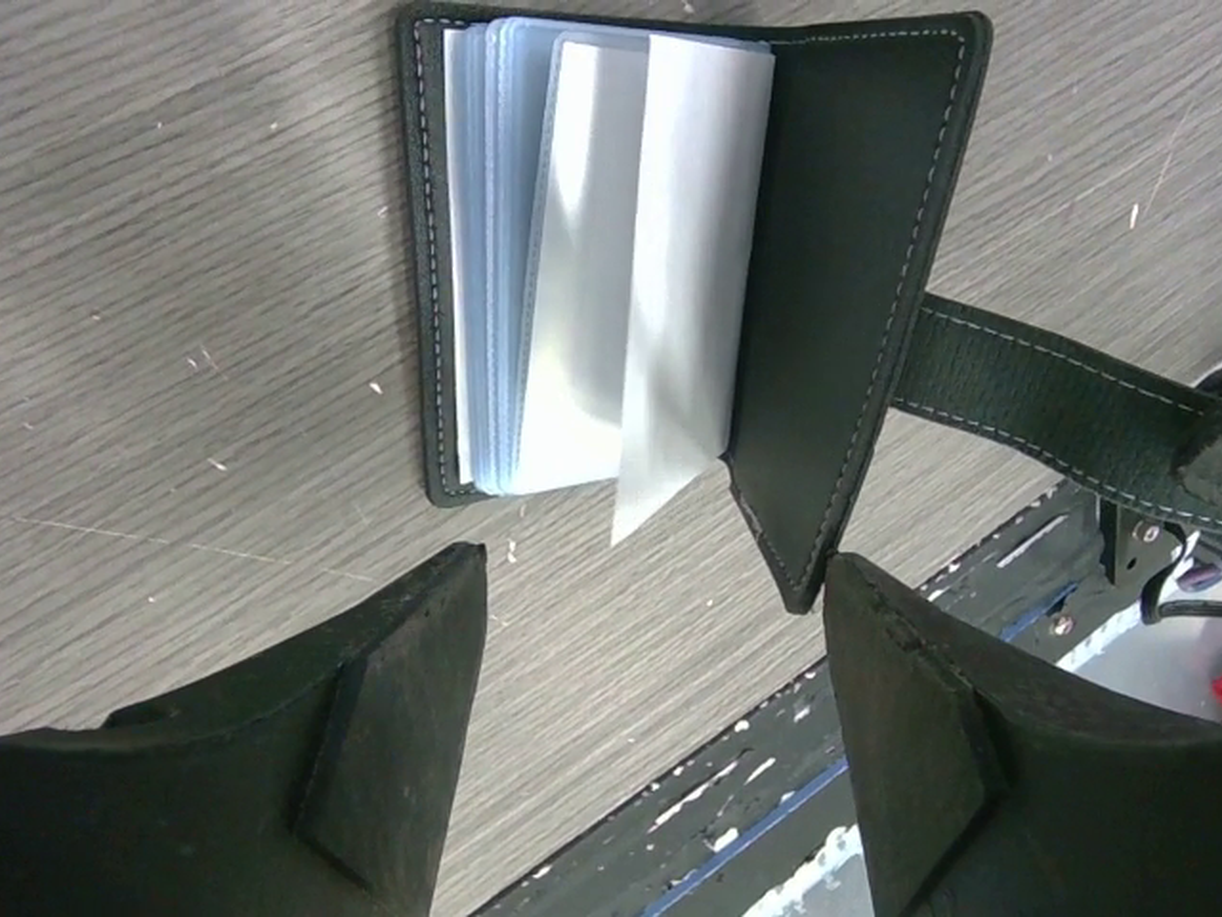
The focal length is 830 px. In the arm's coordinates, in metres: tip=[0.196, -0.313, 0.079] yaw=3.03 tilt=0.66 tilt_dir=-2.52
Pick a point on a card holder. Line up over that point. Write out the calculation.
Card holder: pixel (877, 81)
Going straight down, the gripper lands at: (530, 446)
Error right in the image ≈ 0.044 m
Error up in the image ≈ 0.079 m
Image right, in the arm's axes = (cos(yaw), sin(yaw)) = (cos(3.03), sin(3.03)) = (-0.994, 0.111)
Image up, in the arm's axes = (-sin(yaw), cos(yaw)) = (-0.111, -0.994)
Move = error right × image right + error up × image up = 0.044 × (-0.994, 0.111) + 0.079 × (-0.111, -0.994) = (-0.053, -0.074) m
New position = tip + move = (0.196, -0.313) + (-0.053, -0.074) = (0.143, -0.387) m
Distance to move = √((-0.053)² + (-0.074)²) = 0.091 m
Lined up already (within 0.02 m)? 0.091 ≥ 0.02, so no
